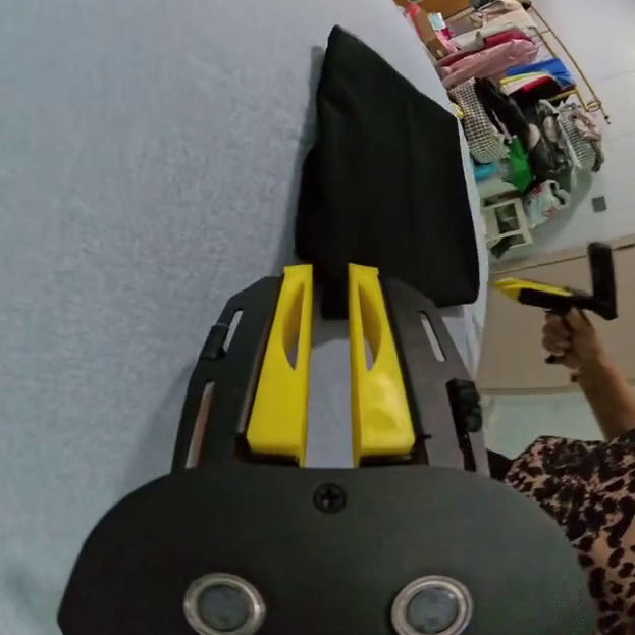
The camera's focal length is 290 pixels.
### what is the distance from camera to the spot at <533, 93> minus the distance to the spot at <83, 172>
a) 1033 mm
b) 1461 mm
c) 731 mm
a)

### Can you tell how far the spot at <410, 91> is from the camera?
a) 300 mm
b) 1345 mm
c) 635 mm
a)

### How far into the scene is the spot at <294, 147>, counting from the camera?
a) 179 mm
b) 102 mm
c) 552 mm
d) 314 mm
a)

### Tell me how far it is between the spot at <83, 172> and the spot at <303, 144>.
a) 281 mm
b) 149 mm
b)

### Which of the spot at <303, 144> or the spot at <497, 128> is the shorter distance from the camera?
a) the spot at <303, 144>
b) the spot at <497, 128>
a)

